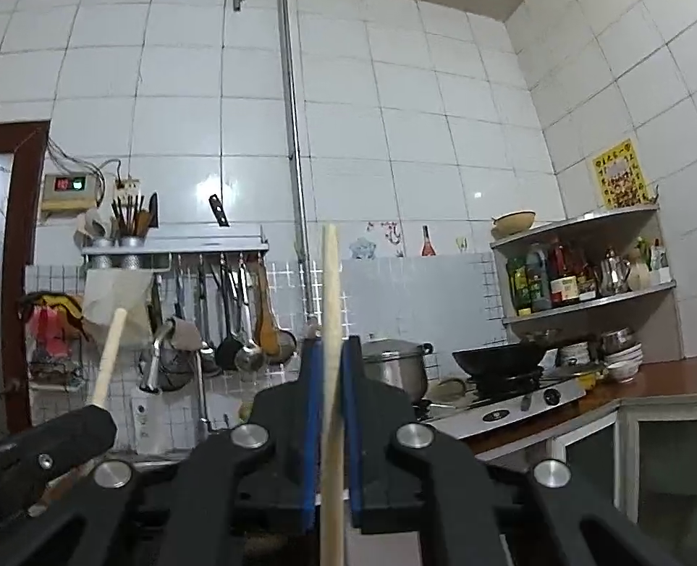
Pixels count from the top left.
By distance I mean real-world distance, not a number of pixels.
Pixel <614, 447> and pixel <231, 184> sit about 59 inches from each other.
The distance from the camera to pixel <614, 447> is 43 inches.
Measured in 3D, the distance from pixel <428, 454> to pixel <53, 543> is 3 inches.
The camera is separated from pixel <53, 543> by 2 inches.
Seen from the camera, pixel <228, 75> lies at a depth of 60 inches.
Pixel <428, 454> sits 3 inches from the camera.
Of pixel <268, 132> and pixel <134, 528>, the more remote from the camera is pixel <268, 132>.
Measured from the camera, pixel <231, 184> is 57 inches away.
